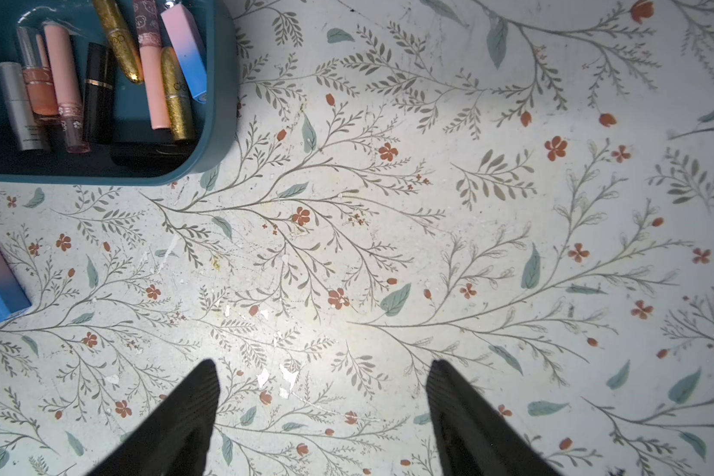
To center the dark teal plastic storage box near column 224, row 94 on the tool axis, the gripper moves 8cm to the left and 6cm up.
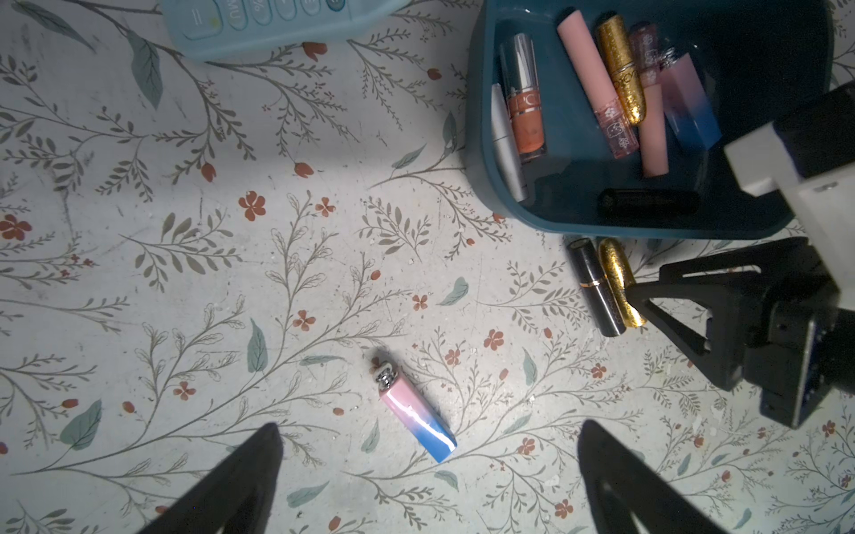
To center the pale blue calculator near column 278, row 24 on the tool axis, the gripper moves 9cm to the left and 13cm up.
